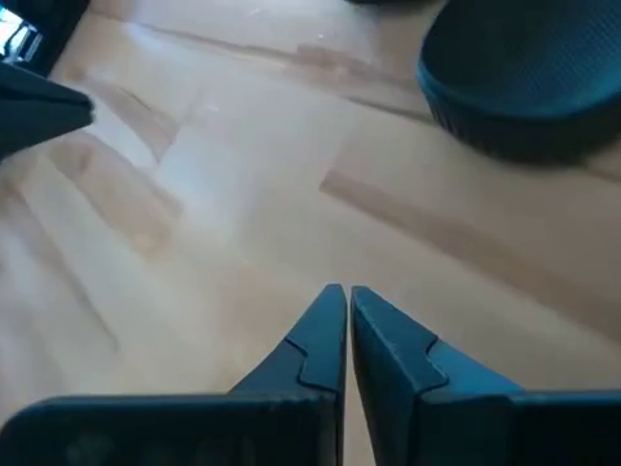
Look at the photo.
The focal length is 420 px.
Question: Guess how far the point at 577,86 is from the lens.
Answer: ~11.8 cm

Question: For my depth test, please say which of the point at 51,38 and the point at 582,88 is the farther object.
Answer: the point at 51,38

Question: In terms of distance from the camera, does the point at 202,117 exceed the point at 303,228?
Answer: yep

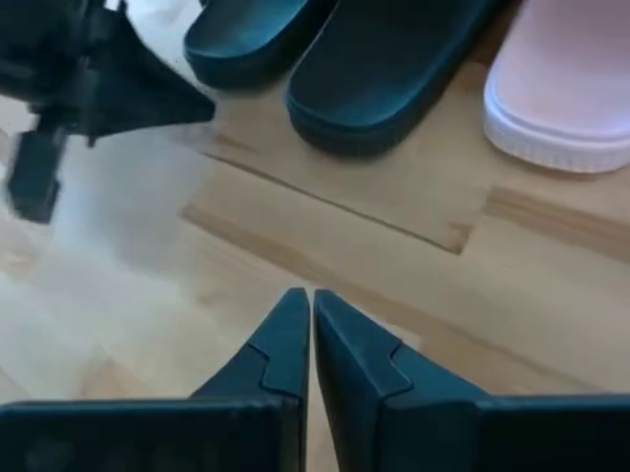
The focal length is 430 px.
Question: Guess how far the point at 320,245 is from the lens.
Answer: ~23.3 cm

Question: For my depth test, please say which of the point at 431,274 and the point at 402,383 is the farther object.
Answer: the point at 431,274

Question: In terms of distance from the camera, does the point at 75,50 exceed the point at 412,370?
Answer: yep

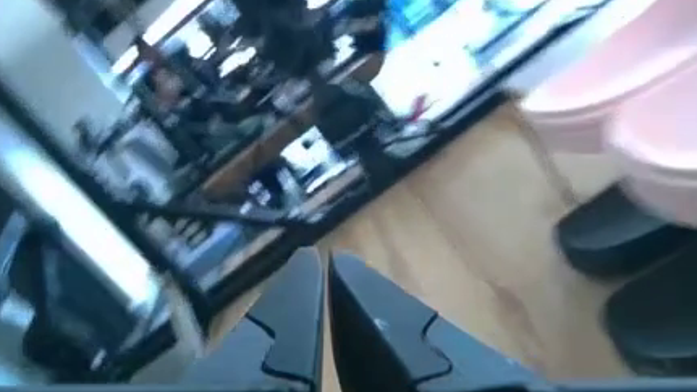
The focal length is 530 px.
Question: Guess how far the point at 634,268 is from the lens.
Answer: ~40.5 cm

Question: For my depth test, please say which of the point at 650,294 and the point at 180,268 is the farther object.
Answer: the point at 180,268

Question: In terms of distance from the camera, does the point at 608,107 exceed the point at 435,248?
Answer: nope

